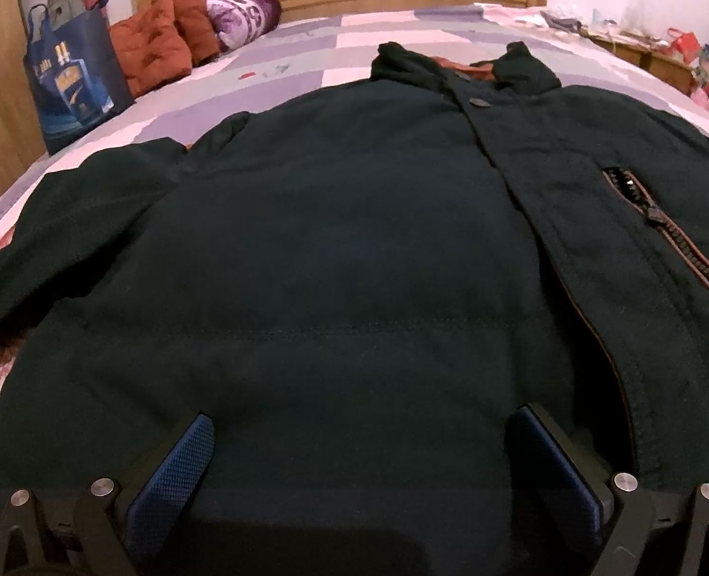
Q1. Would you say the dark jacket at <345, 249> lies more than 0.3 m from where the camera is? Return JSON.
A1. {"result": false}

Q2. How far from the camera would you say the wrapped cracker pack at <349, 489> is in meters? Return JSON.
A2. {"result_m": null}

